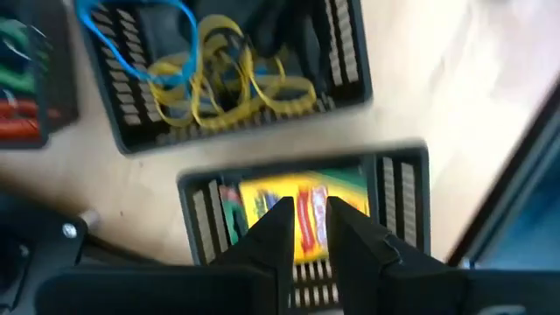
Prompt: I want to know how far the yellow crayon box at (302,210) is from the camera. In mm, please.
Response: 224mm

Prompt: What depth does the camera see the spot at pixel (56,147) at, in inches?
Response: 9in

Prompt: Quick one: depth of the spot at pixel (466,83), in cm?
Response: 22cm

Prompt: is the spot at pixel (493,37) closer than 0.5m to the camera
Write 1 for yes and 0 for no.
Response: 1

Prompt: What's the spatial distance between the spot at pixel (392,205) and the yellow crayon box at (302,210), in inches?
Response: 3in

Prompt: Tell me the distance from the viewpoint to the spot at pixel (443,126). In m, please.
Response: 0.23m

